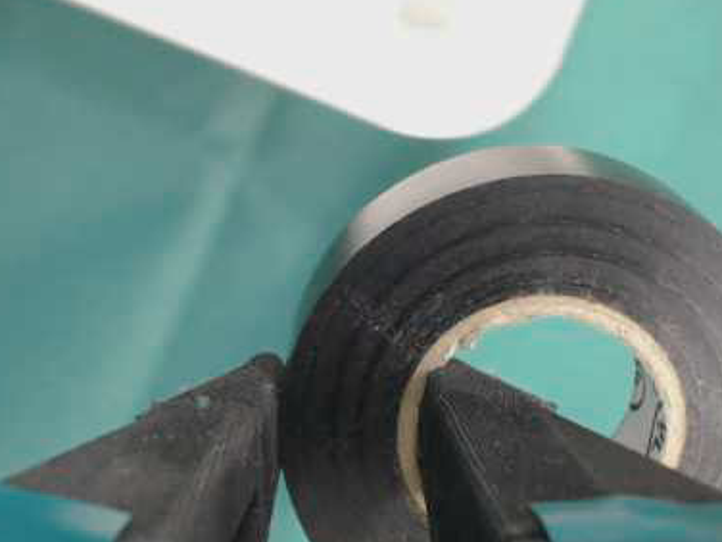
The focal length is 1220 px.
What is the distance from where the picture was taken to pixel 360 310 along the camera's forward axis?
14.7 centimetres

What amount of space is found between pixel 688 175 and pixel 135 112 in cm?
15.8

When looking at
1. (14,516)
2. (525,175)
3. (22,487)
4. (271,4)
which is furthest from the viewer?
(271,4)

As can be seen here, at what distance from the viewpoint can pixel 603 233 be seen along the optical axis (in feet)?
0.47

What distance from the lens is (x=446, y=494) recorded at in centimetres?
13.2

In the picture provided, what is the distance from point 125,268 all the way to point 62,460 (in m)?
0.25

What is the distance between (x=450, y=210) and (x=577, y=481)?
44mm

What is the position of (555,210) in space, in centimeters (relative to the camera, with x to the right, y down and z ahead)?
(2.3, -0.7, 14.3)

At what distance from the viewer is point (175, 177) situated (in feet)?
1.16

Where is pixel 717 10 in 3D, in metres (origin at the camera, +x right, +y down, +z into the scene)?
(0.098, -0.071, 0.342)

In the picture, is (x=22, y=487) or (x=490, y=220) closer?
(x=22, y=487)

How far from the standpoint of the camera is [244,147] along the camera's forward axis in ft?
1.15

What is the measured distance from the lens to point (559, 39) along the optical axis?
313mm

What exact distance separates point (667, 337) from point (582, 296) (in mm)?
11

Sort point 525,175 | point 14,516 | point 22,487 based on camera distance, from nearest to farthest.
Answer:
1. point 14,516
2. point 22,487
3. point 525,175

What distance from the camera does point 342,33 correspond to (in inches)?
13.30

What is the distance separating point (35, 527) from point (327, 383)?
6.9cm

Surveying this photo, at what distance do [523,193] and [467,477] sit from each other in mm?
38

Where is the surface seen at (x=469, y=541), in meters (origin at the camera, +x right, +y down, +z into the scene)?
(0.010, 0.026, 0.115)

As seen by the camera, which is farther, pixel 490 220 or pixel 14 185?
pixel 14 185

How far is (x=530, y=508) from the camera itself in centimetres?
10.4

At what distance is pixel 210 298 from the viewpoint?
35.9 centimetres

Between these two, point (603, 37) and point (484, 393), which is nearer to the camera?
point (484, 393)
